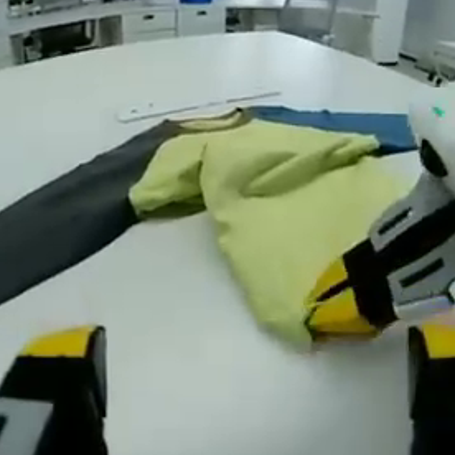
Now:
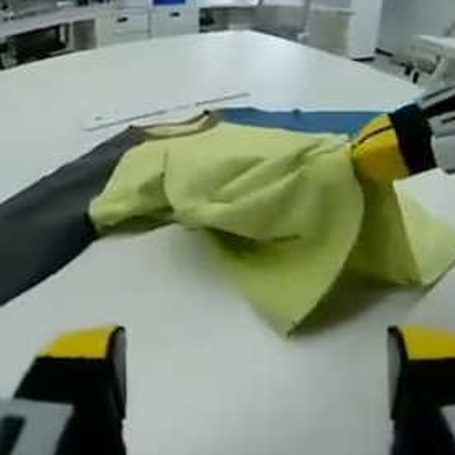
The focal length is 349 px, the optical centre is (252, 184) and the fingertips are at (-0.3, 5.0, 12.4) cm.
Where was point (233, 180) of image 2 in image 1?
[265, 173]
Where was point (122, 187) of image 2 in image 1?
[161, 175]
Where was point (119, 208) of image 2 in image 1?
[158, 195]
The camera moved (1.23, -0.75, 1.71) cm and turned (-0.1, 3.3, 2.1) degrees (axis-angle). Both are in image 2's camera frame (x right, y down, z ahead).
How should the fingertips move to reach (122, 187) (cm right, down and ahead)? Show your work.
Same point in image 1: (161, 175)
Lens distortion: too large to triangulate
Estimated depth ≈ 32.3 cm
Right of the camera ≈ -12.6 cm
Down from the camera ≈ 0.2 cm
From the fingertips = (right, down, depth) − fingertips = (-12.6, 0.2, 32.3) − (-0.3, 5.0, 12.4) = (-12.3, -4.8, 19.9) cm
Between the fingers? no
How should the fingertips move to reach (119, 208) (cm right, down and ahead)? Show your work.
Same point in image 1: (158, 195)
Lens distortion: too large to triangulate
Estimated depth ≈ 28.6 cm
Right of the camera ≈ -11.5 cm
Down from the camera ≈ 2.1 cm
From the fingertips = (right, down, depth) − fingertips = (-11.5, 2.1, 28.6) − (-0.3, 5.0, 12.4) = (-11.2, -2.9, 16.2) cm
Between the fingers? no
